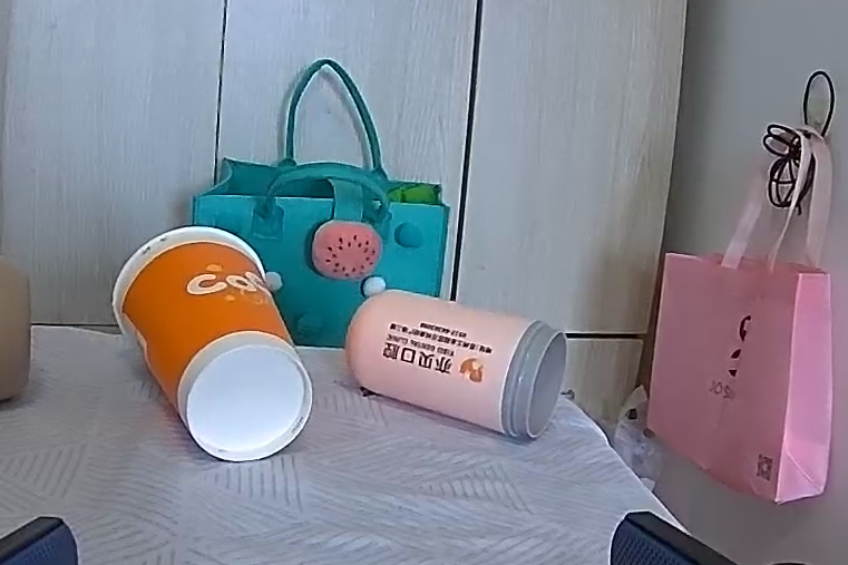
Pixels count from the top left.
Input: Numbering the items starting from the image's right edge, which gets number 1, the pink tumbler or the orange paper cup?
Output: the pink tumbler
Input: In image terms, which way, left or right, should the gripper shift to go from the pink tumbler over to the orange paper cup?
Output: left
